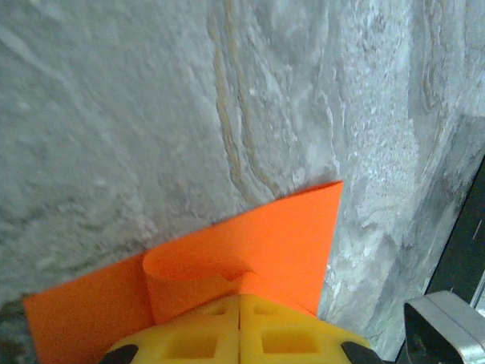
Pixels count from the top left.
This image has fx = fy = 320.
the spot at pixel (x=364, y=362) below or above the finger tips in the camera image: Below.
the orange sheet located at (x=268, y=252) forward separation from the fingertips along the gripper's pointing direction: 0.9 centimetres.
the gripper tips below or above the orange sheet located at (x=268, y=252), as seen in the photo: Below.
